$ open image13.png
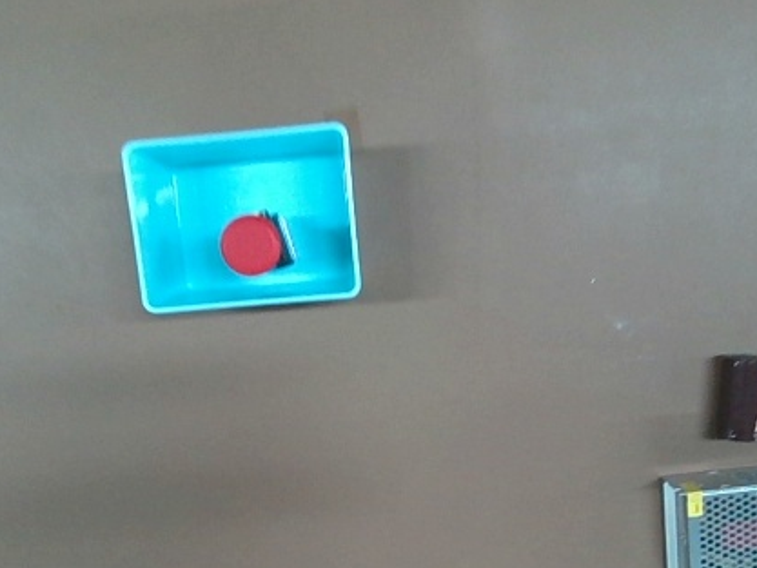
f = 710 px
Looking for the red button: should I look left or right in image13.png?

Left.

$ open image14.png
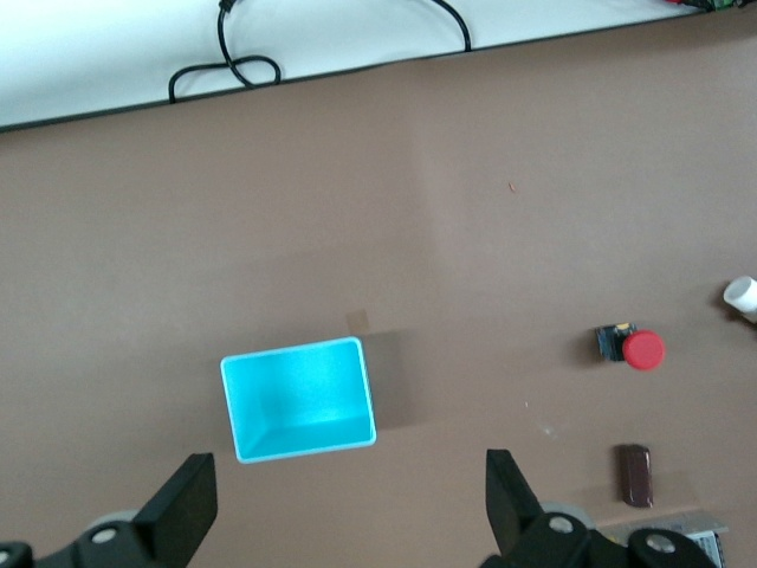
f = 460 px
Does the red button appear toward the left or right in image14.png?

Right.

